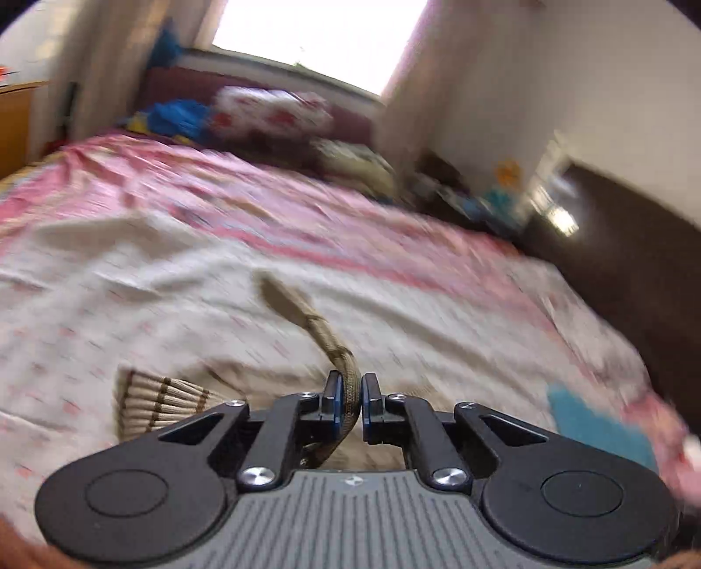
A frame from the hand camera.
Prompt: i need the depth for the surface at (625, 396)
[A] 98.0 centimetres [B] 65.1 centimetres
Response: B

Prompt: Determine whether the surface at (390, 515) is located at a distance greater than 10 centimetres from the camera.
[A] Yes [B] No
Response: B

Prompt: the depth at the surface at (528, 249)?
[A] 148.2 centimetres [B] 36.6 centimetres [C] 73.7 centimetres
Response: A

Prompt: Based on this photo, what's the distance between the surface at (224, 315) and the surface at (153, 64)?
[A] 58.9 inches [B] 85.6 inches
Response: B

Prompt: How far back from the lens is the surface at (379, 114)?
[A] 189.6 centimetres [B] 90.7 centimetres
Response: A

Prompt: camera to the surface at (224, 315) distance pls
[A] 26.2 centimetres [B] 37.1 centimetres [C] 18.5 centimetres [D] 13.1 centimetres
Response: B

